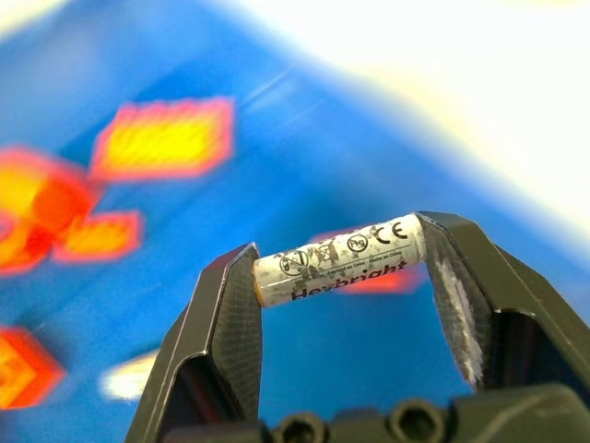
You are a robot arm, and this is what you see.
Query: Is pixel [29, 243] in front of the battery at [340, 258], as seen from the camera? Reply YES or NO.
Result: NO.
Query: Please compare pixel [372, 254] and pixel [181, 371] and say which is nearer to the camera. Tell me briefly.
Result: Should be pixel [181, 371].
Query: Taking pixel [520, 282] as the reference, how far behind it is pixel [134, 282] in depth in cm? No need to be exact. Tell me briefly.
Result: Roughly 11cm farther from the camera.
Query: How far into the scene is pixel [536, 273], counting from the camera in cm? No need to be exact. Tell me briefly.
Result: Pixel [536, 273] sits about 7cm away.
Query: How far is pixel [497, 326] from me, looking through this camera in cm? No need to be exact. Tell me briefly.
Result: Maybe 6cm.
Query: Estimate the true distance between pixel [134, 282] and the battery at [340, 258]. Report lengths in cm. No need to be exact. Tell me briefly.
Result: roughly 12cm
